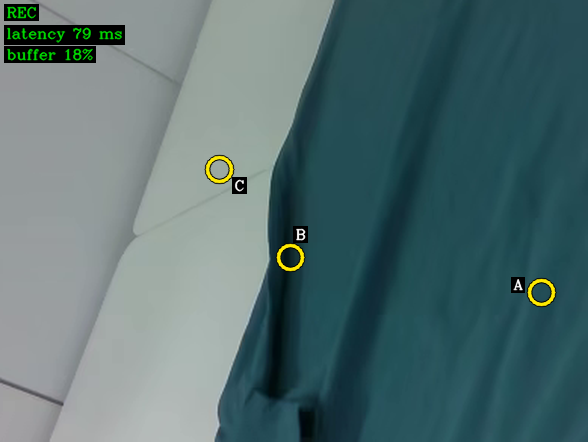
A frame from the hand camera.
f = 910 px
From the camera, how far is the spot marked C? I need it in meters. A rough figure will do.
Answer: Close to 0.82 m.
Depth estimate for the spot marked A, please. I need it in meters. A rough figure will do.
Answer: 0.40 m.
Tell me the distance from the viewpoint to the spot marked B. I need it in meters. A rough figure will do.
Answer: Its depth is about 0.61 m.
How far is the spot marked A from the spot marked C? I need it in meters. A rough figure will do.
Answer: The distance is about 0.46 m.
